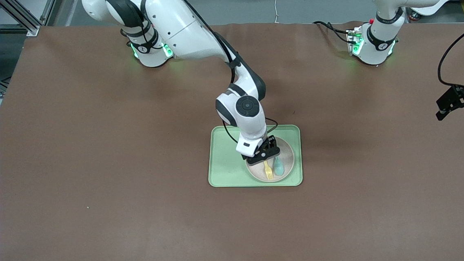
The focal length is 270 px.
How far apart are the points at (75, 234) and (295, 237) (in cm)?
84.3
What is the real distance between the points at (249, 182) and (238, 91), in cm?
40.7
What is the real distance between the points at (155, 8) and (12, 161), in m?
1.00
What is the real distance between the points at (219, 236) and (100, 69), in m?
0.99
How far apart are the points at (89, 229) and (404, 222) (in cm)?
121.1
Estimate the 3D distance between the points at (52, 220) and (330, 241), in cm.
107.9
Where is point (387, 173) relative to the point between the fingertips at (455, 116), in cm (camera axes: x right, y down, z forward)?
2.6, 18.4, 42.1
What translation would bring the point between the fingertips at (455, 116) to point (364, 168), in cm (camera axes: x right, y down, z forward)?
-6.4, 16.7, 43.1
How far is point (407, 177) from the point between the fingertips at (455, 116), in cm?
47.0
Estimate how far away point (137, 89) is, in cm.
126.1
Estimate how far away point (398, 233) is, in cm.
101.4
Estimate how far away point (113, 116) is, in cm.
121.7
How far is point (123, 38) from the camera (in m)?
1.38
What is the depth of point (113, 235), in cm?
103.4
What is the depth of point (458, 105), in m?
0.61
